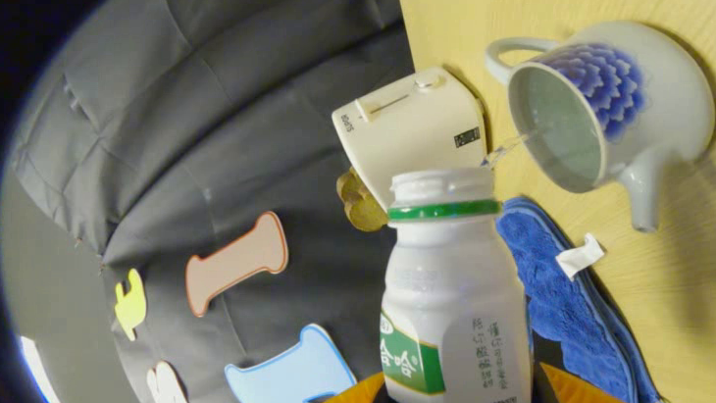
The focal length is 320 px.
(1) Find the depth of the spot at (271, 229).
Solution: Around 23.7 inches.
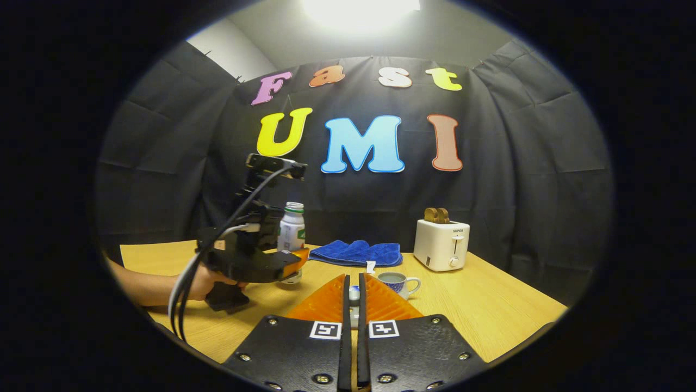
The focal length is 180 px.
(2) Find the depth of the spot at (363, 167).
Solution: Around 28.6 inches.
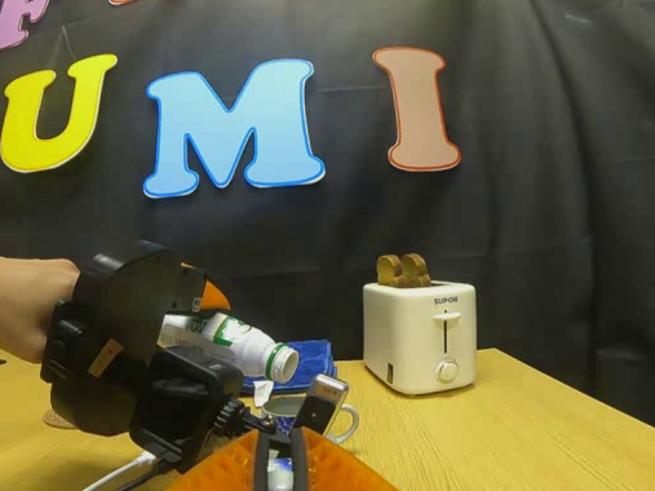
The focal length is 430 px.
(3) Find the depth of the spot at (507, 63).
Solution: Around 32.0 inches.
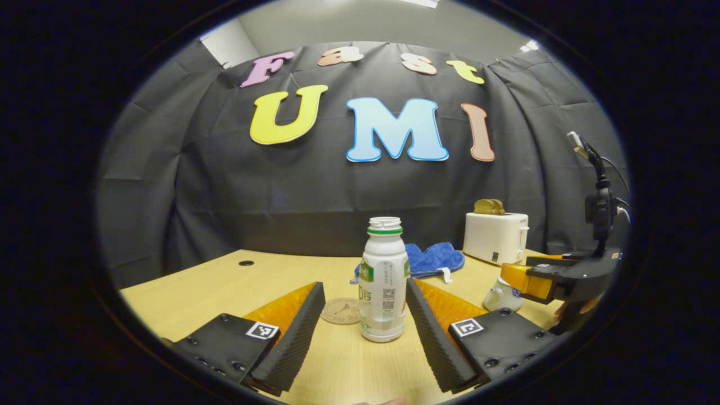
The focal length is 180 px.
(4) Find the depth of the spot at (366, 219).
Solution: Around 22.5 inches.
